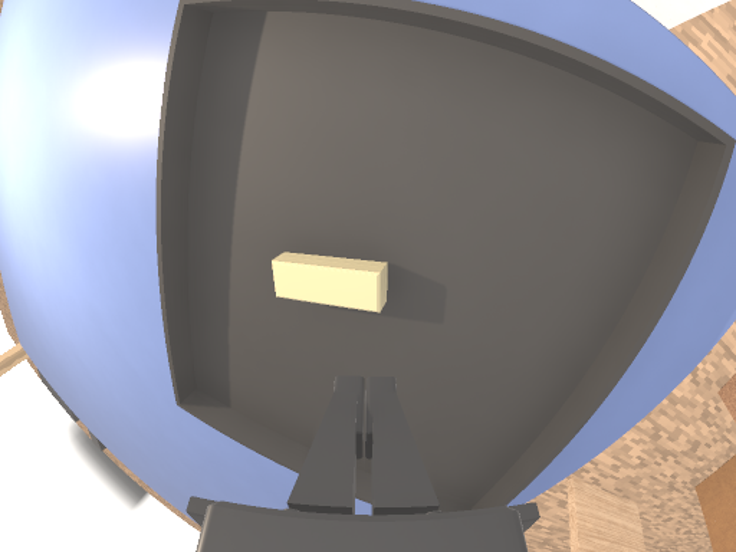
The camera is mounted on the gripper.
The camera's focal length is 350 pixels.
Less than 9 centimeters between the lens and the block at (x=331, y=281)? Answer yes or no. no
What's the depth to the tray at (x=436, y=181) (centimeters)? 16.3 centimeters
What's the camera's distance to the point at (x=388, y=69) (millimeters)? 148 millimeters
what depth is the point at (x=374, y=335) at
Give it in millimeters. 208 millimeters
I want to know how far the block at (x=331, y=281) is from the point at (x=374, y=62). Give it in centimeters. 11.2 centimeters
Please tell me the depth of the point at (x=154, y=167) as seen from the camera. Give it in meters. 0.217 meters
